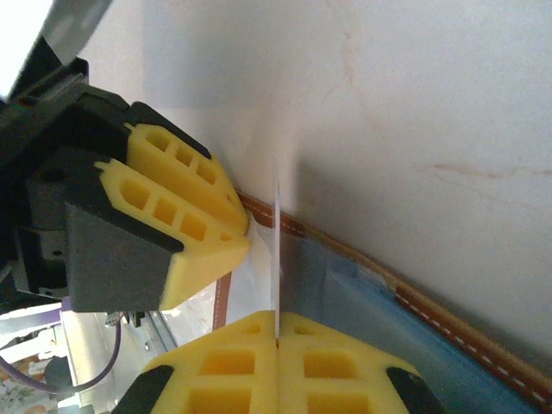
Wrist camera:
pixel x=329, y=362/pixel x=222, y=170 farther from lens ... pixel x=222, y=170
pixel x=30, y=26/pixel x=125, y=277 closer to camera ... pixel x=30, y=26
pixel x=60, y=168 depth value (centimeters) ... 10.1
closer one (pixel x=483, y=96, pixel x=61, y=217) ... pixel x=483, y=96
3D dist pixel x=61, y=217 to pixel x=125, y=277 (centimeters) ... 2.7
